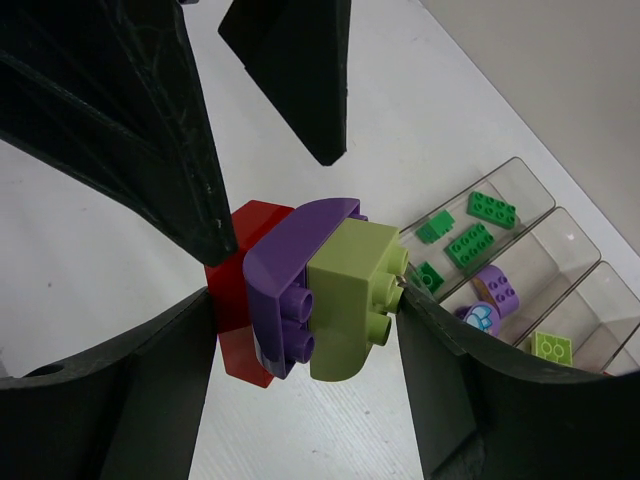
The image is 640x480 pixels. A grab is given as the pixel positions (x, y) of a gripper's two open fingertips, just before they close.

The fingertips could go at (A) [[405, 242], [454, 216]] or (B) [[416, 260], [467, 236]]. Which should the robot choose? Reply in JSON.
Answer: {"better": "A", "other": "slips"}

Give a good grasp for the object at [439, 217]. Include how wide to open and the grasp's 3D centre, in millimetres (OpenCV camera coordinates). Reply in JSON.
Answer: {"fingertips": [[421, 215], [443, 247]], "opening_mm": 46, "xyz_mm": [132, -14, 474]}

